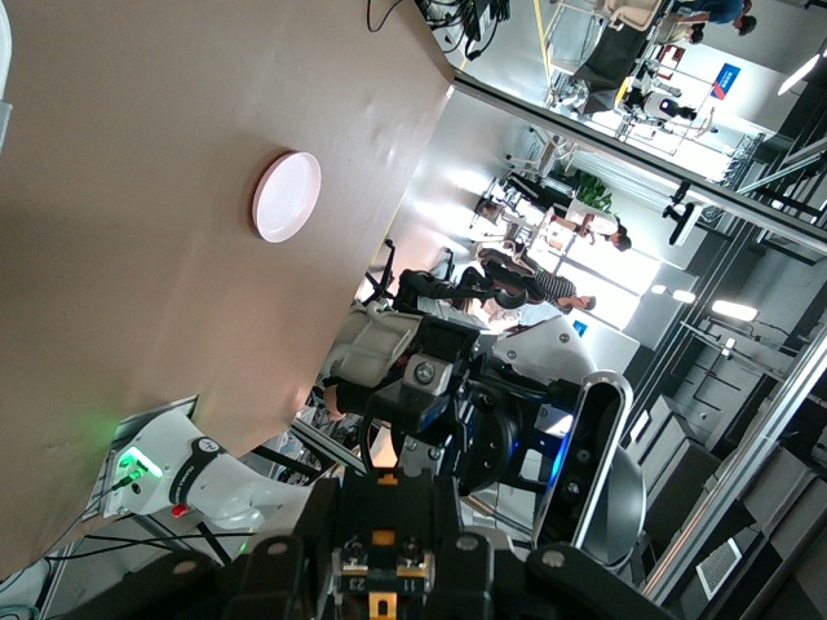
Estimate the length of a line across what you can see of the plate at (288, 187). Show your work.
Physical size: about 18.0 cm
Edge pixels: (265, 237), (307, 152)
Size in pixels = sqrt((307 - 265)^2 + (237 - 152)^2) = 95 px
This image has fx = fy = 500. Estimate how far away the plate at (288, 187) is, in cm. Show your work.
Depth = focal length * physical size / size in pixels = 500 * 18.0 / 95 = 94.7 cm
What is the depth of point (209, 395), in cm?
108.1
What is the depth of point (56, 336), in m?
0.66
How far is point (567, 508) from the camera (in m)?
0.31
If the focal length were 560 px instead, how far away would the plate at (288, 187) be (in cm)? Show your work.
Depth = focal length * physical size / size in pixels = 560 * 18.0 / 95 = 106.1 cm
